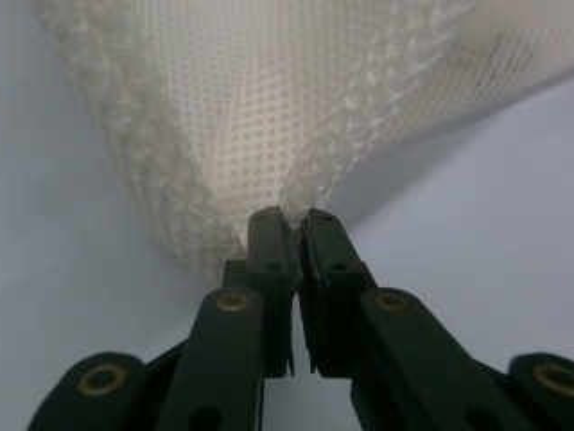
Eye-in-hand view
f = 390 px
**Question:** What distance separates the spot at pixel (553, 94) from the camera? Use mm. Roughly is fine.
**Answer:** 214 mm.

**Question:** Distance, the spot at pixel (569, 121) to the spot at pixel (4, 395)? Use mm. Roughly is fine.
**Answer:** 266 mm.

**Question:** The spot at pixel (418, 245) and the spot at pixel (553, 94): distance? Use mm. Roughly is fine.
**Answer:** 126 mm.

